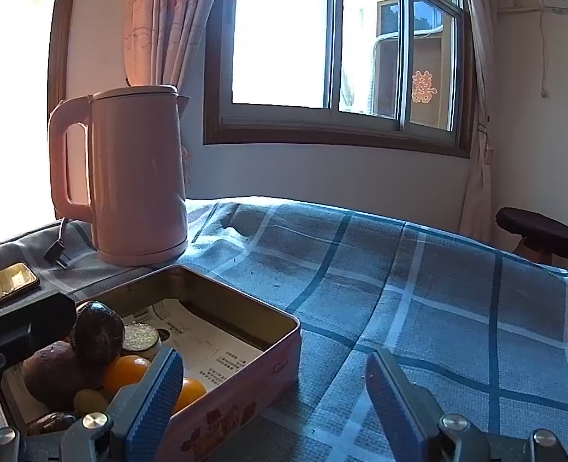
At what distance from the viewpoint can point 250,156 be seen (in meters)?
1.28

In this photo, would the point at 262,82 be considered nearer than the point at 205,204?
No

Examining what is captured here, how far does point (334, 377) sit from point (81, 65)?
1.14m

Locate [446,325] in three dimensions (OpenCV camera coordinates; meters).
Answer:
(0.166, 0.092, 0.302)

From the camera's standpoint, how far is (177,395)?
0.10 meters

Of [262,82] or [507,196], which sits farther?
[507,196]

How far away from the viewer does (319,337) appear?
28.7 cm

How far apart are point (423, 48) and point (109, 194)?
2107mm

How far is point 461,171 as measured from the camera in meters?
2.10

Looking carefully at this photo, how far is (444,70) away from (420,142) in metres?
0.69

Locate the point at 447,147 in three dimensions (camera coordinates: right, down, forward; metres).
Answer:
(1.055, -0.562, 1.954)

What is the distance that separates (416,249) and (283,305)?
0.597 ft

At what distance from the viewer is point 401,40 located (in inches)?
63.84

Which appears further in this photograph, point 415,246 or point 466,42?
point 466,42

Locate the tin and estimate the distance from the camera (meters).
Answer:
(247, 414), 0.190 meters

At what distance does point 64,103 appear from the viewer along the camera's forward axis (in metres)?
0.34

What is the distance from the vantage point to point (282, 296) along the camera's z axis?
0.35m

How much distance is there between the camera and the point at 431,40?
5.914 feet
